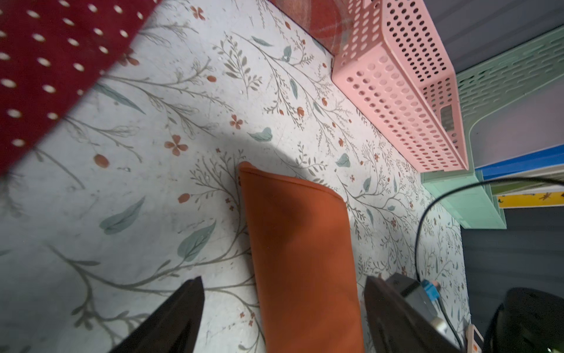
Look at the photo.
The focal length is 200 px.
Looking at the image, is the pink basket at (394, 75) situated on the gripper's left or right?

right

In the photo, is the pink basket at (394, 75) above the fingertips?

yes

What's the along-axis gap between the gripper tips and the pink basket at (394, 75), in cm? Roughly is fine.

about 21 cm

